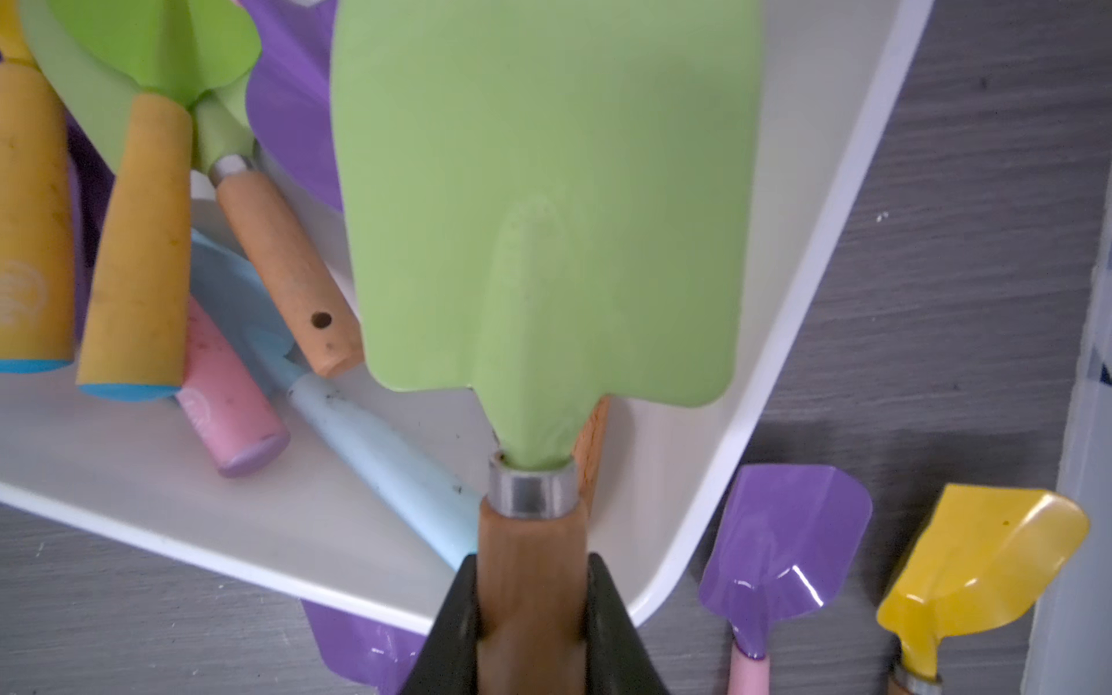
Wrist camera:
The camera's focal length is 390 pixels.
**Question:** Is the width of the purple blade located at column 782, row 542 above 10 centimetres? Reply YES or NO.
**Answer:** NO

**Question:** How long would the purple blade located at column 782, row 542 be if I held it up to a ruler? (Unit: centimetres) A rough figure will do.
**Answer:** 10

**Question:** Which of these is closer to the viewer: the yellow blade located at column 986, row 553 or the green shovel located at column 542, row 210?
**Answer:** green shovel

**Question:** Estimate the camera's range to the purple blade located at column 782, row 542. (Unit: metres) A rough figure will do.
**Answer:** 0.18

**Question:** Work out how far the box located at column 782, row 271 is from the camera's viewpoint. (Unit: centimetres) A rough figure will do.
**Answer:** 11

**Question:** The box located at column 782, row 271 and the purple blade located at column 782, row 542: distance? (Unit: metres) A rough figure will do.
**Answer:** 0.13

